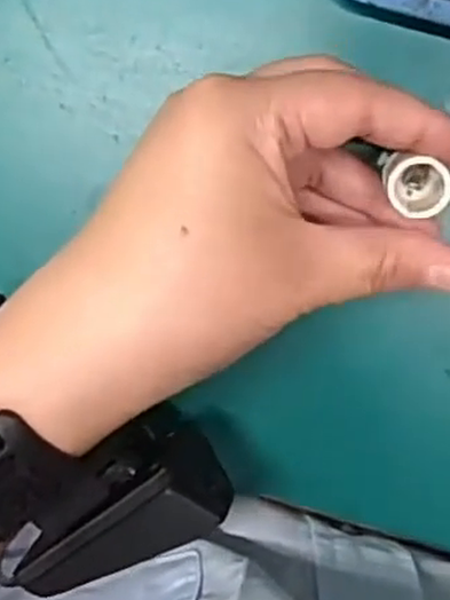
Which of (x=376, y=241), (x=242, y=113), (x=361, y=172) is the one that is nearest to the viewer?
(x=242, y=113)

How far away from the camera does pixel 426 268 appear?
9.03 inches

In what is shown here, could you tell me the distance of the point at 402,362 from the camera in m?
0.306

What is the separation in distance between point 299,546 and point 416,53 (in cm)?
17.5

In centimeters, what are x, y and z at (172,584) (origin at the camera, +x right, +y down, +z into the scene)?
(-1.7, 9.3, 26.8)

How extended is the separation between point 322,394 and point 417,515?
0.197 feet

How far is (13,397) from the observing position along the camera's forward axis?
21.2 cm

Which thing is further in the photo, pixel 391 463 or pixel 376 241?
pixel 391 463

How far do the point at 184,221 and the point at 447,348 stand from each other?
145mm

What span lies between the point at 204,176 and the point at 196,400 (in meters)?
0.106

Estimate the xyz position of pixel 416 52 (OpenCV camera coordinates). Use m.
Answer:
(0.065, -0.084, 0.265)

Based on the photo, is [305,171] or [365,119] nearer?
[365,119]

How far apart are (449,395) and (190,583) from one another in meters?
0.121

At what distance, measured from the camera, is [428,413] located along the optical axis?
12.19 inches

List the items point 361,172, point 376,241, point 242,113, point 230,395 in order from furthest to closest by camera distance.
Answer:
point 230,395 → point 361,172 → point 376,241 → point 242,113

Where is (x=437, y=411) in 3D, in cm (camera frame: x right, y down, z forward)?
(8.2, 4.3, 31.0)

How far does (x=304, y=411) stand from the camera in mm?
300

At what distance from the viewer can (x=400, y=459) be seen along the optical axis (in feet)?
1.014

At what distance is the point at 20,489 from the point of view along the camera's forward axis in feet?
0.711

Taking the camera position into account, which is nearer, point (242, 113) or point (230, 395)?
point (242, 113)

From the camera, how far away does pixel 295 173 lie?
0.834 ft

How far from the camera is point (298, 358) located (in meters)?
0.297
